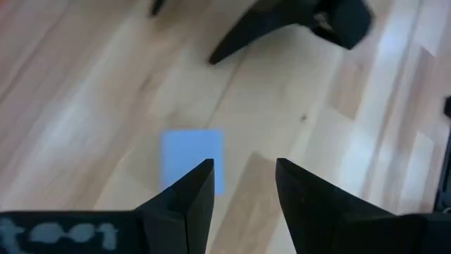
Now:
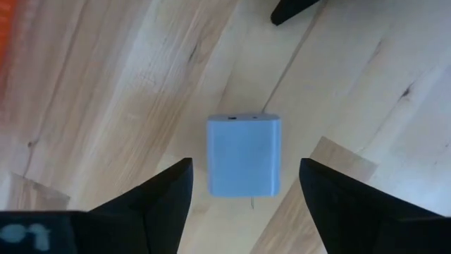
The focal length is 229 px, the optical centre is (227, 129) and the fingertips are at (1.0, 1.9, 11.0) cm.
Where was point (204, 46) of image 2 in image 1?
[154, 80]
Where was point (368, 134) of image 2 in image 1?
[284, 148]
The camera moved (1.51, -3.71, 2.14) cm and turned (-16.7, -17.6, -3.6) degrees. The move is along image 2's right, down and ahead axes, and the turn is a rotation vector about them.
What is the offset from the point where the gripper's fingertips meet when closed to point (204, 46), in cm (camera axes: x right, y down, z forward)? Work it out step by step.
Same point in image 1: (154, 80)
Lens distortion: small
Without the rotation = (154, 80) rotated by (16.7, 17.6, 3.6) degrees = (229, 5)
Disparity in y = 5 - 46 = -41 px
Pixels from centre = 5 - 129 = -124 px
Depth = (focal length · move down - pixels from centre · move ahead) / disparity = (229 · (-3.71) - (-124) · 2.14) / (-41) = (-849.59 - (-265.36)) / (-41) = -584.23 / (-41) = 14.2 cm
Right of the camera = (x - centre x) · depth / focal length = (204 - 227) · 14.2 / 229 = -1.4 cm
Down from the camera = (y - centre y) · depth / focal length = (46 - 129) · 14.2 / 229 = -5.1 cm
From the fingertips = (right, down, depth) - fingertips = (-1.4, -5.1, 14.2) - (1.0, 1.9, 11.0) = (-2.4, -7.0, 3.2) cm
Would closing now pinch that exact spot? no
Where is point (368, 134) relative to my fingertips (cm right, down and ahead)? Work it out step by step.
Same point in image 1: (284, 148)
Lens distortion: small
Without the rotation = (284, 148) rotated by (16.7, 17.6, 3.6) degrees = (371, 85)
Disparity in y = 85 - 134 = -49 px
Pixels from centre = 85 - 129 = -44 px
Depth = (focal length · move down - pixels from centre · move ahead) / disparity = (229 · (-3.71) - (-44) · 2.14) / (-49) = (-849.59 - (-94.16)) / (-49) = -755.43 / (-49) = 15.4 cm
Right of the camera = (x - centre x) · depth / focal length = (368 - 227) · 15.4 / 229 = 9.5 cm
Down from the camera = (y - centre y) · depth / focal length = (134 - 129) · 15.4 / 229 = 0.3 cm
From the fingertips = (right, down, depth) - fingertips = (9.5, 0.3, 15.4) - (1.0, 1.9, 11.0) = (8.5, -1.6, 4.4) cm
Would closing now pinch that exact spot? no
